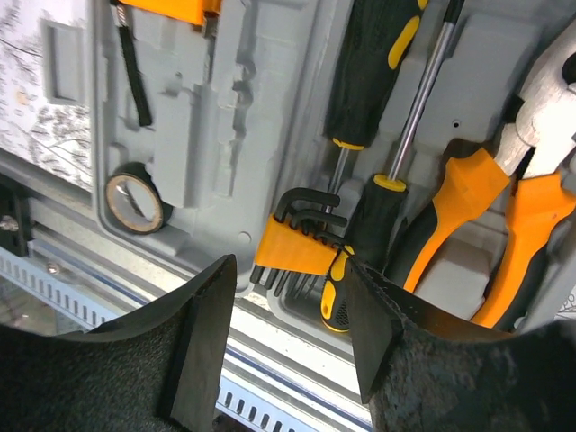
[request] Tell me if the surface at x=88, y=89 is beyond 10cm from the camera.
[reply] yes
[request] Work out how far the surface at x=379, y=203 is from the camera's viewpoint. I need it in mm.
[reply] 154
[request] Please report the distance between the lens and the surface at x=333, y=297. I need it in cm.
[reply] 17.2
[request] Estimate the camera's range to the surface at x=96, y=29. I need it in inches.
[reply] 7.2
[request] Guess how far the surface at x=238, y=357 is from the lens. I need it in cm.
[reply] 25.7
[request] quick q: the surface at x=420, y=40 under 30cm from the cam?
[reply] yes
